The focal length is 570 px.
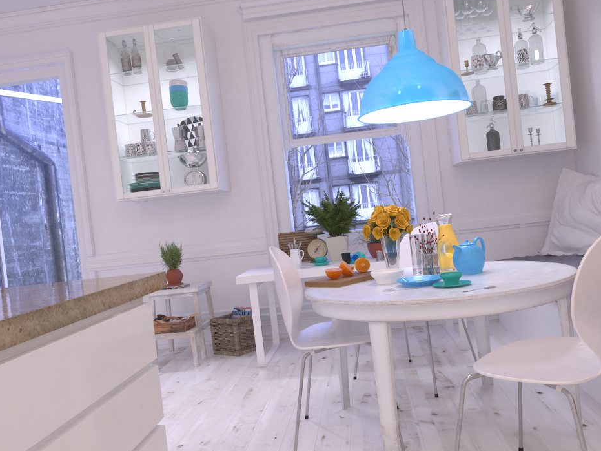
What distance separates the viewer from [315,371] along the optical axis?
11.6 ft

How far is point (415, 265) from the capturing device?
8.80ft

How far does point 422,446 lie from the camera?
2.25 m

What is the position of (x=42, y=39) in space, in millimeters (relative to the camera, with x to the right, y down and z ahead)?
(-2181, -1577, 4885)

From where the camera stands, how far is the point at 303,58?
15.8ft

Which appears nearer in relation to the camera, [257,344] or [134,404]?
[134,404]

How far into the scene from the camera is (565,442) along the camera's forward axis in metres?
2.14

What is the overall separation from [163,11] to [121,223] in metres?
1.79

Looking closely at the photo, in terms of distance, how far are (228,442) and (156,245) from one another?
2.58 m

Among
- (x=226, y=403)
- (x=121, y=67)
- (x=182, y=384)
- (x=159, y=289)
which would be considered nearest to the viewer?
(x=159, y=289)

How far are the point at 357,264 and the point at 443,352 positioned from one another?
4.04 ft

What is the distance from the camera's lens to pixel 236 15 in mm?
4703

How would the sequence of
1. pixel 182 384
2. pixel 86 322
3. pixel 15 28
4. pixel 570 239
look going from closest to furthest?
pixel 86 322 → pixel 182 384 → pixel 570 239 → pixel 15 28

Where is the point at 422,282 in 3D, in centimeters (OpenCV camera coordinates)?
(48, 22, 224)

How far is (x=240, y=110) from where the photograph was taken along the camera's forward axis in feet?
15.5

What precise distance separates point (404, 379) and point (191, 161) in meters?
2.28

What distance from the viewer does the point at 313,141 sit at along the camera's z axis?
4792 millimetres

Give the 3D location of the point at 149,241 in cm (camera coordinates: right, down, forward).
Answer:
(-127, 13, 483)

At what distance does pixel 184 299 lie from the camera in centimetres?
480

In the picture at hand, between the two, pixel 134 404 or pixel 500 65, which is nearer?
pixel 134 404

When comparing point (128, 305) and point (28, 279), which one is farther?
point (28, 279)

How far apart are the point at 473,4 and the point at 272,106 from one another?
1714mm

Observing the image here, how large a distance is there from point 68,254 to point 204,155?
2351 millimetres
